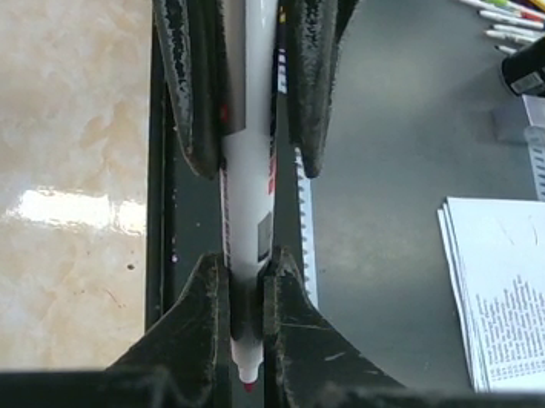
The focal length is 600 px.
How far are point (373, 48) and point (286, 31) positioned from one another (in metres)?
0.55

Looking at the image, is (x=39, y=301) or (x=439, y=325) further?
(x=439, y=325)

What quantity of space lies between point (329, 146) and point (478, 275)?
0.21 m

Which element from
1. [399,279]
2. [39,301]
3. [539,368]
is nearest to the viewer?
[39,301]

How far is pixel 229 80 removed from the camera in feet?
0.33

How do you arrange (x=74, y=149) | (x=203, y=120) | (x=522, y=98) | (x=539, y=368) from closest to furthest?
(x=203, y=120), (x=74, y=149), (x=539, y=368), (x=522, y=98)

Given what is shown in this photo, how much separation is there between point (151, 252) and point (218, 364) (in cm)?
35.0

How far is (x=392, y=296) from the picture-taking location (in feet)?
1.78

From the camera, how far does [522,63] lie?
2.344 ft

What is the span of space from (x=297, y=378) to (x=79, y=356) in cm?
33.2

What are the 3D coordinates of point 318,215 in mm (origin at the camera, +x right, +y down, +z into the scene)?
(39, 10, 518)

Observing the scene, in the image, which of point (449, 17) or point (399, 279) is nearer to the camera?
point (399, 279)

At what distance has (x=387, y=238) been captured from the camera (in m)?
0.56

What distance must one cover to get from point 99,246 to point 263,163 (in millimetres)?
316

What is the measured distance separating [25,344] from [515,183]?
557mm

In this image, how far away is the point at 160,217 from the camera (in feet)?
1.43

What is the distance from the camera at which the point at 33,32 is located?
1.369 ft

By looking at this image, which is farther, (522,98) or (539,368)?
(522,98)

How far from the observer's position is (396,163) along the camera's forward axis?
593 mm

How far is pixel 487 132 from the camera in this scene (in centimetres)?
69.4

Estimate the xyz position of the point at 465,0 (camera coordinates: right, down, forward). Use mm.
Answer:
(237, -250, 737)

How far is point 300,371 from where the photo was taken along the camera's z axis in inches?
3.23

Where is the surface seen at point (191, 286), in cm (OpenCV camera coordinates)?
(-1.6, 1.6, 11.9)
